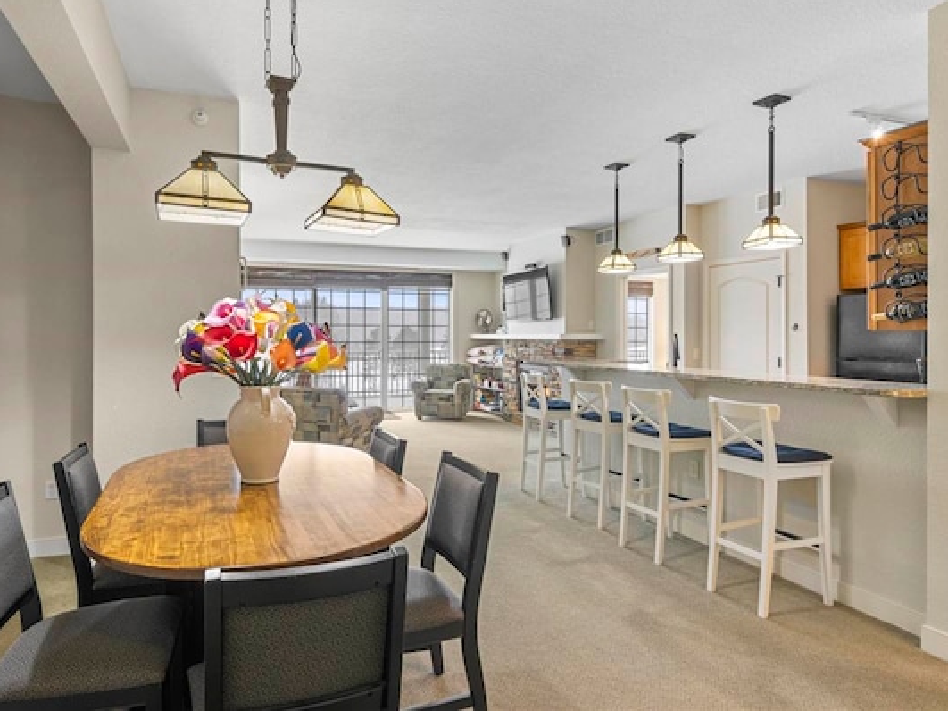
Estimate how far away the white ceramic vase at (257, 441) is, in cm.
189.0
